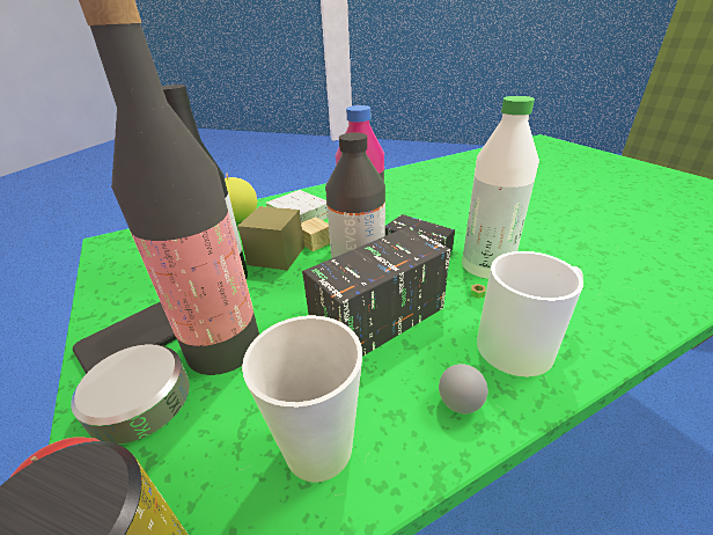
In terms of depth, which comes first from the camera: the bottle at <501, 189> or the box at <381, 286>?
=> the box
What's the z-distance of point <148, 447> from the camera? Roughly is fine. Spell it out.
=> thirty centimetres
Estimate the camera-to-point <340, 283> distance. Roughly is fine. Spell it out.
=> thirty-four centimetres
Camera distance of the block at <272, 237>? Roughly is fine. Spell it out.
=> forty-eight centimetres
